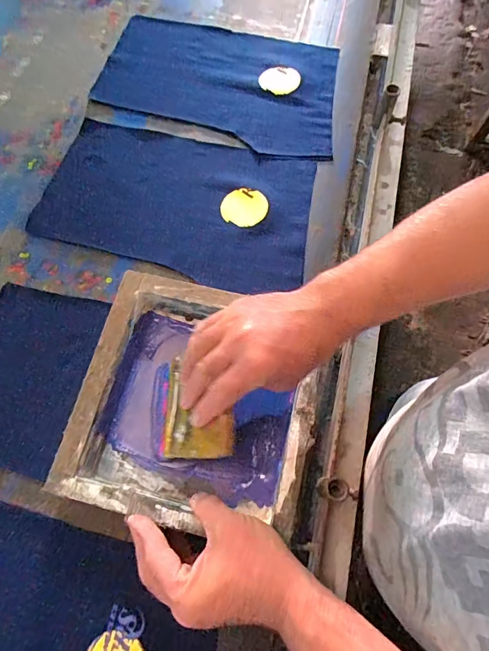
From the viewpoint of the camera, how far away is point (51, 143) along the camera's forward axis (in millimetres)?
591

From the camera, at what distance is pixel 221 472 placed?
1.428 ft

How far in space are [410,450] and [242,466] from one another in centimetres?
17.0

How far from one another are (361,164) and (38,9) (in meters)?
0.593

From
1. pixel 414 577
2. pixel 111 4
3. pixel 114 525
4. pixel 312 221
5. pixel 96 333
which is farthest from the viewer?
pixel 111 4

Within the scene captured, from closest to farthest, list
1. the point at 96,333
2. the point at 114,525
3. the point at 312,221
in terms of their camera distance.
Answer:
the point at 114,525
the point at 96,333
the point at 312,221

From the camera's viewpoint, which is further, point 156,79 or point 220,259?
point 156,79

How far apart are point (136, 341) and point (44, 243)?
0.190m

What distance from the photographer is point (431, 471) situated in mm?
328

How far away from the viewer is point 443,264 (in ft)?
1.256

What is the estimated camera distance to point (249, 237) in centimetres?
53.6

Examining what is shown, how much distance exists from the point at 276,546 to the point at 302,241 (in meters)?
0.355

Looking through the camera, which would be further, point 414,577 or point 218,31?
point 218,31

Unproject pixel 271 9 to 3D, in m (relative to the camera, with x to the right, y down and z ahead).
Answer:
(0.045, -0.533, 0.702)

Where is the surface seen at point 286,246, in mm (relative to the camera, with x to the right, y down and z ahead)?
(54, -101, 534)

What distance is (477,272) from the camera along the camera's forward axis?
1.259 ft

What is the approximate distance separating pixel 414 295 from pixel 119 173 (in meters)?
0.422

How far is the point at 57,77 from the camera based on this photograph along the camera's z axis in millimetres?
638

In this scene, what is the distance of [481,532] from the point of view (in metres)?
0.265

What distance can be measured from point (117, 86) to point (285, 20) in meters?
0.305

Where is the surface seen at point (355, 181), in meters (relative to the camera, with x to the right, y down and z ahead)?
(0.171, -0.221, 0.638)

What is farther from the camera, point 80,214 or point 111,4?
point 111,4

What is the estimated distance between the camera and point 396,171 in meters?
0.590
